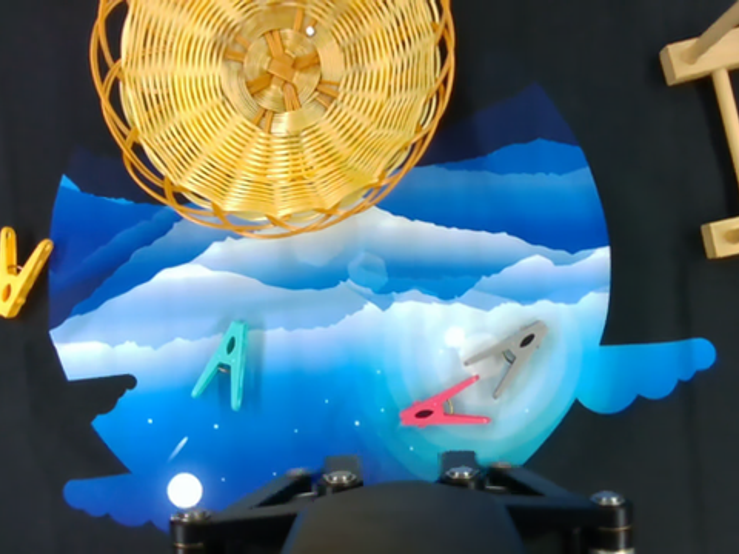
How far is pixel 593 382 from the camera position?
17.05 inches

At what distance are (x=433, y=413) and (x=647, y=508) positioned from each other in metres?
0.147

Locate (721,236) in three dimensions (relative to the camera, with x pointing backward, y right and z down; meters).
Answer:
(-0.415, 0.214, -0.025)

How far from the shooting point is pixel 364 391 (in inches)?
17.58

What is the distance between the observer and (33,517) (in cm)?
46.6

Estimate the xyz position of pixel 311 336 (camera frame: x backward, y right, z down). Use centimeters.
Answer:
(-45.1, -3.7, 3.8)

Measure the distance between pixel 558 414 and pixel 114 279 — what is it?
0.299 metres

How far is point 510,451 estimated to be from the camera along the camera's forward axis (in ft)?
1.432

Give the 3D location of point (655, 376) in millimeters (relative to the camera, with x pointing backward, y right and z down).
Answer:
(-430, 180, 63)

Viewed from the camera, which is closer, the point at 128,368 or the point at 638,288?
the point at 638,288

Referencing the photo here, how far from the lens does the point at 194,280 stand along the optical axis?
0.459 meters

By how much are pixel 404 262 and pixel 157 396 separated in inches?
7.17

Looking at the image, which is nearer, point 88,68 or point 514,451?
point 514,451

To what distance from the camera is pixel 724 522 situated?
423 mm

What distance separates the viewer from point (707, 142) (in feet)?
1.411

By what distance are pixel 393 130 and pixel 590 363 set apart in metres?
0.192

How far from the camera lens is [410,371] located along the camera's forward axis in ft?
1.456

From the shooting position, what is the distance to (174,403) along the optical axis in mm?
458

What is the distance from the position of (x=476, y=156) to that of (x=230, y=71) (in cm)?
16.5

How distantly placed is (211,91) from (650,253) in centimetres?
29.6
